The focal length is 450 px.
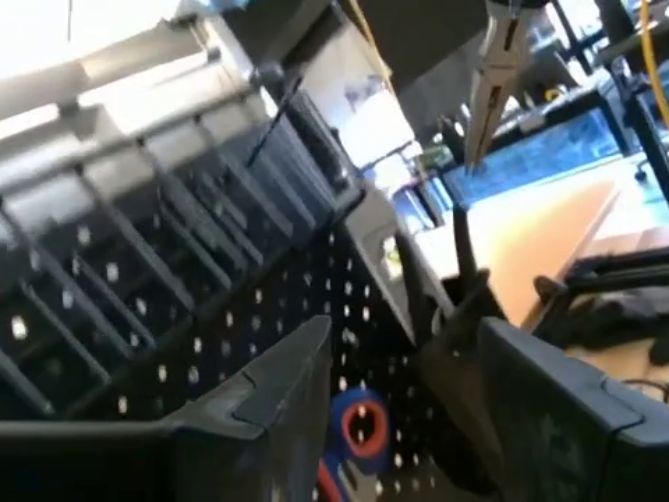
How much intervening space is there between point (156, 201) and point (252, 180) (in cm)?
6.8

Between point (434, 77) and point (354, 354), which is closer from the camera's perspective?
point (354, 354)

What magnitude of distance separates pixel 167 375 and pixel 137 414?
25 mm

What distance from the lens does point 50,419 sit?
0.742 ft

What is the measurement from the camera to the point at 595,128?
9.674ft

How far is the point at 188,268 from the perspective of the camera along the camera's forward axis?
0.283 meters

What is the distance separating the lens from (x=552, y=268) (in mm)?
815

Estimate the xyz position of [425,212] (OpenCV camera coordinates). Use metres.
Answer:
(0.619, -0.258, 3.026)

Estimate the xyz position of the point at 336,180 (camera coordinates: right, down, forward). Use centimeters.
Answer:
(0.2, -5.5, 35.1)

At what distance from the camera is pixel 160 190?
28.7 centimetres

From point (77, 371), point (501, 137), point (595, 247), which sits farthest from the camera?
point (501, 137)

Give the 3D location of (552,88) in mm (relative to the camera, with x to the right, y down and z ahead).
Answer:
(993, -739, 2000)

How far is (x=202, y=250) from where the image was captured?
0.953 feet

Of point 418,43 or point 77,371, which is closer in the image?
point 77,371

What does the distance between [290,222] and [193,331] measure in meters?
0.105

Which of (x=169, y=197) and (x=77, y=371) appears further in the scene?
(x=169, y=197)

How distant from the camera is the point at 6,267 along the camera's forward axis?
238 mm

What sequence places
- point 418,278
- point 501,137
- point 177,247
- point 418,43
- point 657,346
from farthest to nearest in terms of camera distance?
point 418,43 → point 501,137 → point 657,346 → point 418,278 → point 177,247

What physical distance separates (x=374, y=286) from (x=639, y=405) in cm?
30.3

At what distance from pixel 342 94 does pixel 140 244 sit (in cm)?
415.3

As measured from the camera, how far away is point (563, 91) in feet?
6.256

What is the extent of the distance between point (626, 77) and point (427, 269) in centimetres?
81.8

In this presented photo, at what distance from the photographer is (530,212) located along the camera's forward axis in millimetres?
1161
